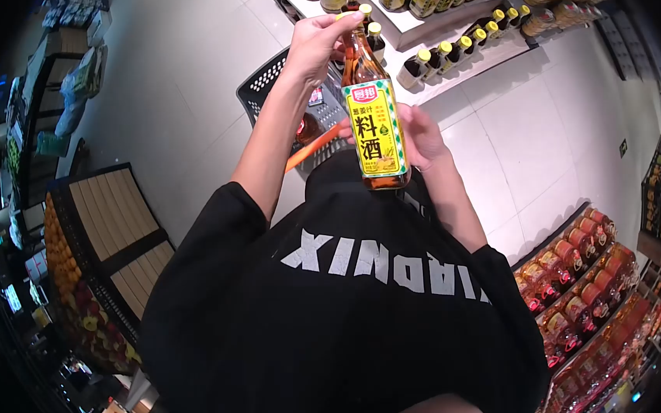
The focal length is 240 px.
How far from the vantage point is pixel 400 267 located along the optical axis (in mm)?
235

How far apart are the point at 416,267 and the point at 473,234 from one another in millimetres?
180

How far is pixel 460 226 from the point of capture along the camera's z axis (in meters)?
0.352

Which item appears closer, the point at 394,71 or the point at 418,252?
the point at 418,252

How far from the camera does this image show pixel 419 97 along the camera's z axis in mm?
683

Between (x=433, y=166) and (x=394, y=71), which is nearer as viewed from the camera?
(x=433, y=166)

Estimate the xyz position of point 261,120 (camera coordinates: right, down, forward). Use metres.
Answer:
(-0.093, -0.115, 0.294)

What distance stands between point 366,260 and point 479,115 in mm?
1488

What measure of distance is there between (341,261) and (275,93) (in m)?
0.218

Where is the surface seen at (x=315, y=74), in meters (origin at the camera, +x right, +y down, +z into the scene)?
(-0.019, -0.169, 0.271)

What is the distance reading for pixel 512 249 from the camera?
1359 mm

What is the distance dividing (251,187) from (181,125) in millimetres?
1604

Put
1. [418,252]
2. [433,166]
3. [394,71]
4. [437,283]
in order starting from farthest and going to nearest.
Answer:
[394,71]
[433,166]
[418,252]
[437,283]

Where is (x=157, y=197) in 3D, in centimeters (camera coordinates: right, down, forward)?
(-137.2, -9.0, 152.5)

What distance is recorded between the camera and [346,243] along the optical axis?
240 mm

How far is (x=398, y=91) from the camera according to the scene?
693 millimetres

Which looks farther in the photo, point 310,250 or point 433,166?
point 433,166

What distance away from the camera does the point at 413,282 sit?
0.715 ft

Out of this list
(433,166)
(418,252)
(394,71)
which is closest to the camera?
(418,252)

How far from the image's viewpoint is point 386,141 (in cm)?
27.5

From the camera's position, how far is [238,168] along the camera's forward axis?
1.072 feet

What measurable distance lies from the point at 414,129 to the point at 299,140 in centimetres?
88.1

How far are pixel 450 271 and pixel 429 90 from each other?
0.669 meters
